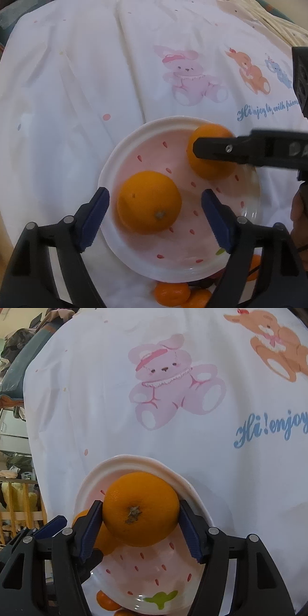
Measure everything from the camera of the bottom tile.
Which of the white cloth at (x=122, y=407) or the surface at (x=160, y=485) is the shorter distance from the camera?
Looks like the surface at (x=160, y=485).

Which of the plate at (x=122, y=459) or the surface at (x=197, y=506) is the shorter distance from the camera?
Looks like the surface at (x=197, y=506).

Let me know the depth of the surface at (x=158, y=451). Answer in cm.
14.9 centimeters from the camera.

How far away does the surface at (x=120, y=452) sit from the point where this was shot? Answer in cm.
Somewhere near 17.3 centimeters.

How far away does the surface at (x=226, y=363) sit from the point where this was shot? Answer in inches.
The surface at (x=226, y=363) sits about 4.4 inches away.

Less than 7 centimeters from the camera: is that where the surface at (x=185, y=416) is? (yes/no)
no

